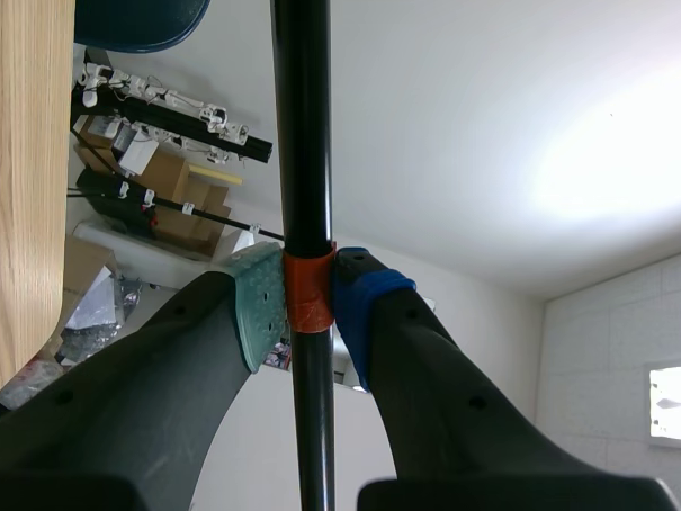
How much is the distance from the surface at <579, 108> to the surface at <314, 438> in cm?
Taking depth into account, the surface at <579, 108> and the surface at <314, 438> are 150 cm apart.
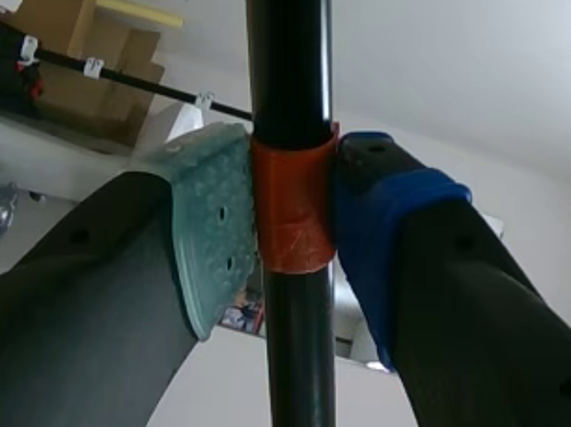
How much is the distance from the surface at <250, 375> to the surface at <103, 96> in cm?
Taking depth into account, the surface at <250, 375> and the surface at <103, 96> are 99 cm apart.
